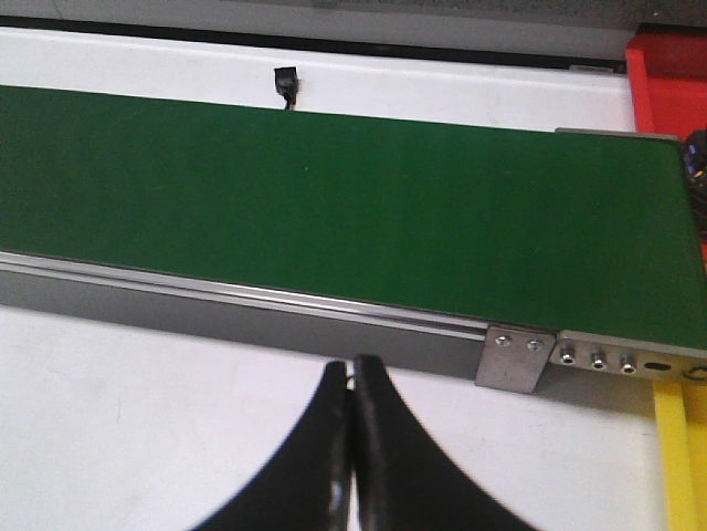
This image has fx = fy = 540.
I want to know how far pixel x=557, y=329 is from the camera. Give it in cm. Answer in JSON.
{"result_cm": 27.1}
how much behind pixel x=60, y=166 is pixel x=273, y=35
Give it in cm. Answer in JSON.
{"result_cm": 19.4}
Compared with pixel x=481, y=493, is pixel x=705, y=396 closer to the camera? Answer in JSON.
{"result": false}
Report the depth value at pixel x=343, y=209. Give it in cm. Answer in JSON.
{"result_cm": 32.9}
